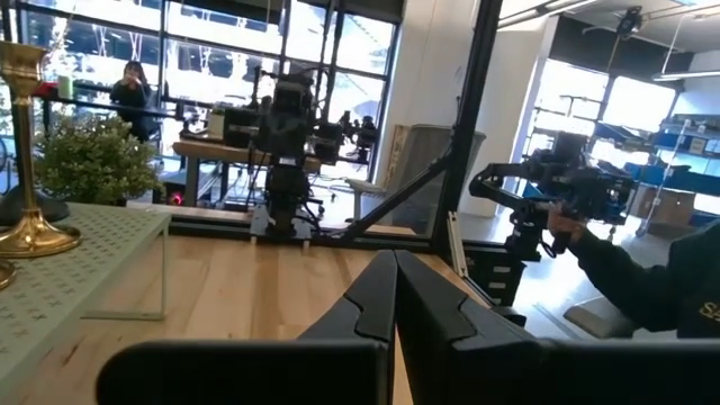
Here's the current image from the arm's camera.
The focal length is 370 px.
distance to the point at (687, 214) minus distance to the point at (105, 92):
0.7 m
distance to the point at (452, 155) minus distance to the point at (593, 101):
-3.7 m
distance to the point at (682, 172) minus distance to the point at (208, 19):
0.6 m
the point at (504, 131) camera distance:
4.2 m
